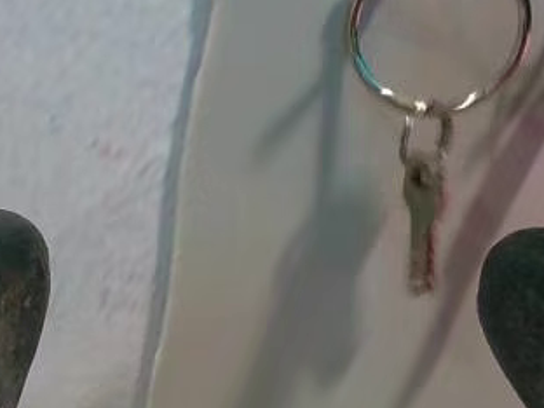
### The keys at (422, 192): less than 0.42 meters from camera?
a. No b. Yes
b.

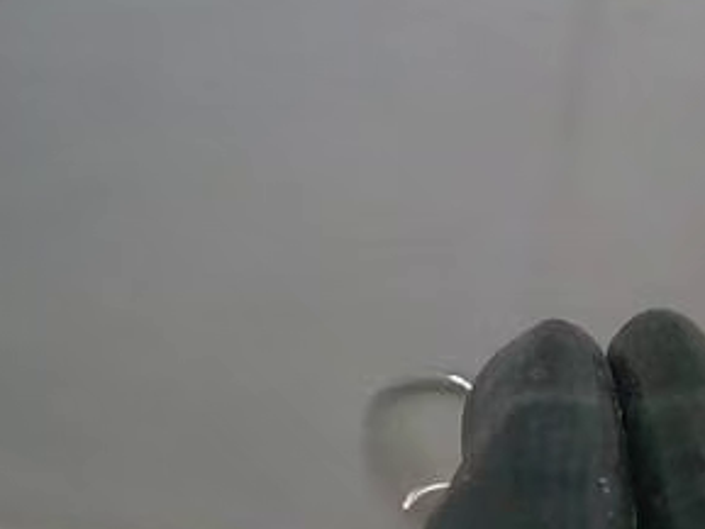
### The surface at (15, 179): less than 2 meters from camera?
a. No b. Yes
b.

